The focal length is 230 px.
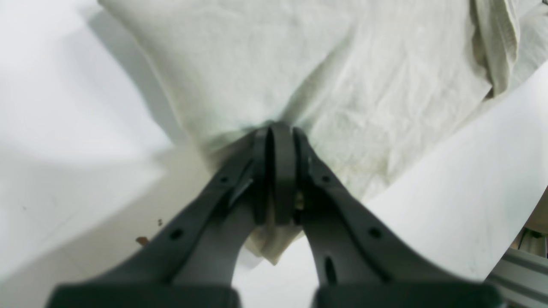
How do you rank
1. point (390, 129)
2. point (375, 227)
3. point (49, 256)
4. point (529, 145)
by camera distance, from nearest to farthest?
1. point (375, 227)
2. point (49, 256)
3. point (390, 129)
4. point (529, 145)

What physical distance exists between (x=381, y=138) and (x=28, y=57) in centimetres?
16.5

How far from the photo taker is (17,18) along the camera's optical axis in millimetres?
83

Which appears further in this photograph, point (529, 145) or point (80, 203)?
point (529, 145)

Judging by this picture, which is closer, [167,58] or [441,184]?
[167,58]

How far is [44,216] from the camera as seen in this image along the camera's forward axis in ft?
0.30

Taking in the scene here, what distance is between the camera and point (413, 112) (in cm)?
14.5

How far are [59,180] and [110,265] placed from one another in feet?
0.14

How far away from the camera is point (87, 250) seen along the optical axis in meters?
0.10

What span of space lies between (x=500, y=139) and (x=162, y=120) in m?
0.25

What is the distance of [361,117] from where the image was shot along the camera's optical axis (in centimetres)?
13.1

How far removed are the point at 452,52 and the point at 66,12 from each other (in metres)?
0.21

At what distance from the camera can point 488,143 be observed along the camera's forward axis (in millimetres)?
185

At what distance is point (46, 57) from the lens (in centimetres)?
8.7

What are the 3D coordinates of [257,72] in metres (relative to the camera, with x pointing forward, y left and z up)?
(0.111, 0.010, 0.040)

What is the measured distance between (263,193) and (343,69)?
0.08 meters

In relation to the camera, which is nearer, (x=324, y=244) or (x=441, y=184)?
(x=324, y=244)

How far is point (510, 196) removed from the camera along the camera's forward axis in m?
0.20

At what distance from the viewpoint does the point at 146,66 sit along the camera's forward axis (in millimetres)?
98

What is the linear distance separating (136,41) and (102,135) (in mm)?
42

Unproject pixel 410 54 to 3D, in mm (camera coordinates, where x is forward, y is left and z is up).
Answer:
(144, -82, 64)

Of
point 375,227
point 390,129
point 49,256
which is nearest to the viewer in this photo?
point 375,227

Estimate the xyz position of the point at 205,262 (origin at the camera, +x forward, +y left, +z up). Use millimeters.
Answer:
(66, 21, -30)
